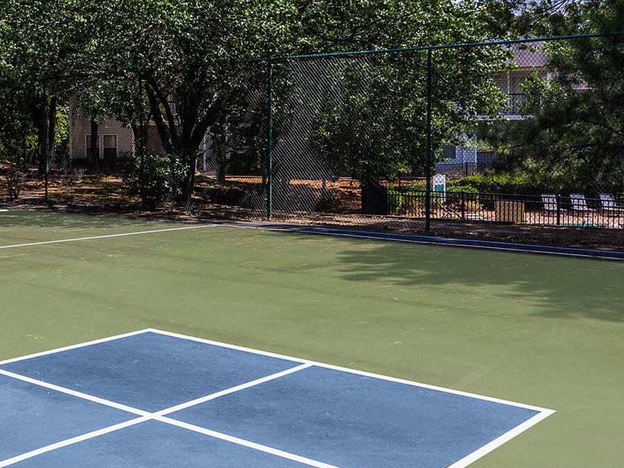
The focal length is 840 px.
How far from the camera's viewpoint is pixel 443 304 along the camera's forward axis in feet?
25.9

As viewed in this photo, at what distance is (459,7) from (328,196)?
5524 millimetres

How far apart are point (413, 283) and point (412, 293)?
61 centimetres

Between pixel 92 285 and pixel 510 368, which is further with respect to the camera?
pixel 92 285

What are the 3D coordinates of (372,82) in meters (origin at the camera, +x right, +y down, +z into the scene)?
(1.08, -2.87, 16.21)

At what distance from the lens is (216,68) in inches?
593

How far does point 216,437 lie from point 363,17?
48.8 feet

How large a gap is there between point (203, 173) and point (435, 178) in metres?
7.82

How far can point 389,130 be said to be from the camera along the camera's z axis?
1673 centimetres

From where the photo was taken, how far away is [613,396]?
5233mm

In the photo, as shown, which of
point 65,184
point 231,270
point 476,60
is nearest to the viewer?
point 231,270

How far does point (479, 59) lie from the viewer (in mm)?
18033

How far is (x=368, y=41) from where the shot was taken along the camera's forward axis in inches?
713

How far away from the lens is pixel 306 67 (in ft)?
50.0

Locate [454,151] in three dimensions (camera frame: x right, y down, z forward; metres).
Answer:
(3.94, -2.44, 25.47)

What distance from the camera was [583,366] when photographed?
590 cm

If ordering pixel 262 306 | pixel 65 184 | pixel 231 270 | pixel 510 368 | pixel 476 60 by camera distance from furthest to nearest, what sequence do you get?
pixel 65 184 → pixel 476 60 → pixel 231 270 → pixel 262 306 → pixel 510 368

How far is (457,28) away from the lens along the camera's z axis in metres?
18.0

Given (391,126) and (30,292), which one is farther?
(391,126)

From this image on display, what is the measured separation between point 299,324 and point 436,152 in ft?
37.9

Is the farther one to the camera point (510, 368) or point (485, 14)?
point (485, 14)

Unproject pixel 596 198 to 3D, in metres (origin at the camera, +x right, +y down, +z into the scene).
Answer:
(4.66, -0.65, 15.43)

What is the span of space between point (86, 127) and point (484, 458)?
36088 mm
